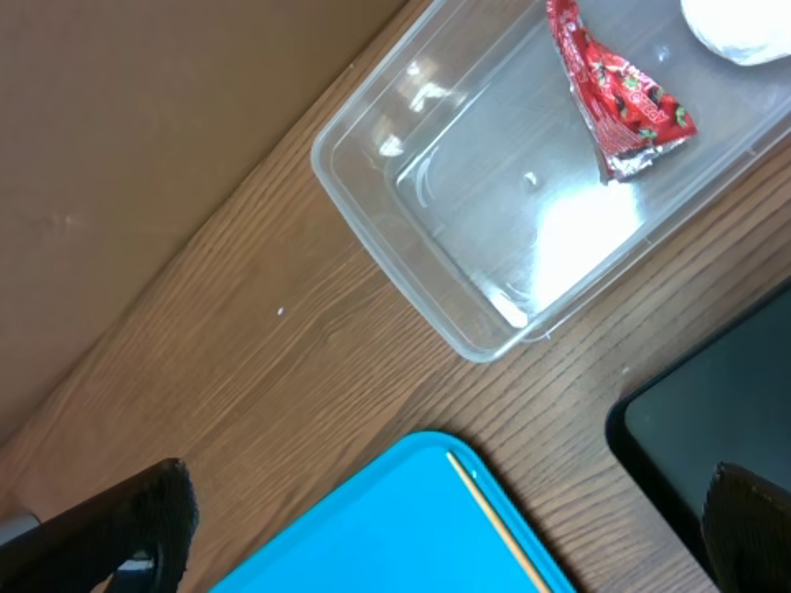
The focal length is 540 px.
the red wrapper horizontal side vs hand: Right
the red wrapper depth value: 359 mm
